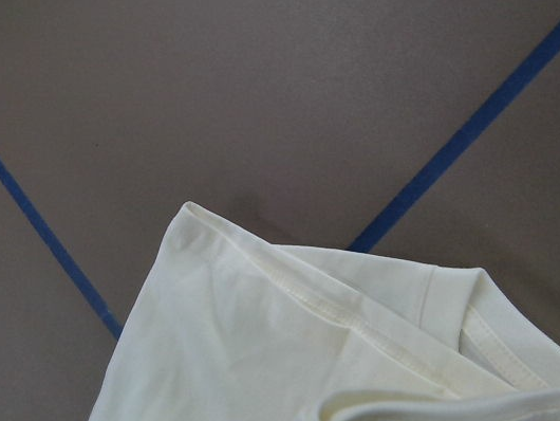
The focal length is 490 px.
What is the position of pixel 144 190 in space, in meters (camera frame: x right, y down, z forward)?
(-0.092, -0.013, 0.329)

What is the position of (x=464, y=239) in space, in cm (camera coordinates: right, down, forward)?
(9.5, 1.5, 25.2)

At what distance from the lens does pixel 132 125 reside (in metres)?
0.34

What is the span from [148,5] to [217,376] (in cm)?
25.6

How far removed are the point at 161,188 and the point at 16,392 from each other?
0.598 feet

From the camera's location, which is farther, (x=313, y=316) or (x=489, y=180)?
(x=313, y=316)

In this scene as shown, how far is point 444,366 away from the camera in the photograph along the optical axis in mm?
247

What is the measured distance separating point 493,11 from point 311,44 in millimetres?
103

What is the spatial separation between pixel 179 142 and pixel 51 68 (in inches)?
5.33

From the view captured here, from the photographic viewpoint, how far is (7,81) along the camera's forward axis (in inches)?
15.27

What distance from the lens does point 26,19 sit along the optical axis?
0.39 meters

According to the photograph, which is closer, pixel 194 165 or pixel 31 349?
pixel 194 165

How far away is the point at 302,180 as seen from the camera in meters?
0.29

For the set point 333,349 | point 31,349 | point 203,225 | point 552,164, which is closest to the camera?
point 552,164

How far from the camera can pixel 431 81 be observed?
268mm

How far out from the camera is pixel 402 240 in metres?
0.26

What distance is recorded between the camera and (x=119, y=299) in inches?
12.83

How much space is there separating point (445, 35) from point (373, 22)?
0.138 feet

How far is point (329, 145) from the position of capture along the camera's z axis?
0.28 meters

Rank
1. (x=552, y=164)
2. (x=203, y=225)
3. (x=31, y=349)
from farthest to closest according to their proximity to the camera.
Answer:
1. (x=31, y=349)
2. (x=203, y=225)
3. (x=552, y=164)

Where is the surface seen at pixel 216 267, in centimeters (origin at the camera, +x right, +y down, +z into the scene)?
(-3.9, 3.5, 30.0)

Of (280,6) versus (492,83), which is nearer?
(492,83)

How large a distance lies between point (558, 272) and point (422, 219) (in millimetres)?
68
